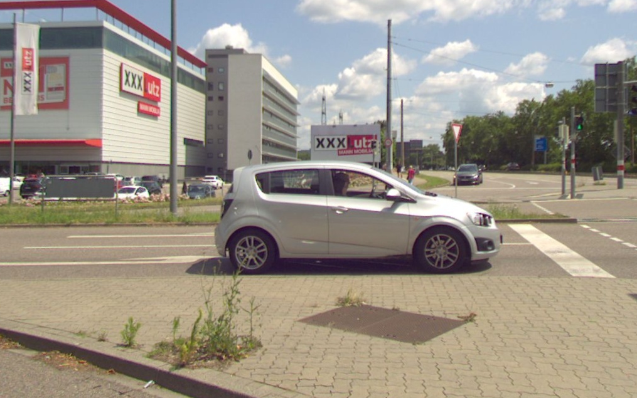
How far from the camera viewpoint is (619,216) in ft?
55.9

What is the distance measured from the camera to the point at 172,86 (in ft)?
51.9

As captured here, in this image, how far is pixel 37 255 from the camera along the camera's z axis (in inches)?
440

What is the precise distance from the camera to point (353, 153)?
71.4 meters

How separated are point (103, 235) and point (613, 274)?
412 inches

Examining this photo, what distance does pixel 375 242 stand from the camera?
27.1 feet

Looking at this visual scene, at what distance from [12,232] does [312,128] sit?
57808 mm

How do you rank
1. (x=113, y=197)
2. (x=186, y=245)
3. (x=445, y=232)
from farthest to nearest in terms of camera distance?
(x=113, y=197) > (x=186, y=245) > (x=445, y=232)

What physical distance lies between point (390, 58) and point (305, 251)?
128 ft

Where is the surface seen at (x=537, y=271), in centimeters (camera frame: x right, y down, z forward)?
(294, 93, 855)

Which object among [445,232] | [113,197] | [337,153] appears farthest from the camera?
[337,153]

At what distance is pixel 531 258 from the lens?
963 cm

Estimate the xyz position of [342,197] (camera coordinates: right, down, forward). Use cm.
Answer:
(33, -2, 869)

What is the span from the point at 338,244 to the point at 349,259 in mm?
237

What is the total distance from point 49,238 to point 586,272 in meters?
10.7

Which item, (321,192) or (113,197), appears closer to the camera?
(321,192)

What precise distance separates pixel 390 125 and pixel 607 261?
37.2 m

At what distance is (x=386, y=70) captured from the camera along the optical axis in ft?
150

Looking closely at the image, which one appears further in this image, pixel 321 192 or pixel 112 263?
pixel 112 263

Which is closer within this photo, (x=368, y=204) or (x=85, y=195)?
(x=368, y=204)

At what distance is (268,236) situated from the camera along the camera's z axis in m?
8.58

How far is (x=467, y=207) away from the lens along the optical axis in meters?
8.26

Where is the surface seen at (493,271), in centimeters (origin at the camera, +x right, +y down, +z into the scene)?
(235, 94, 857)
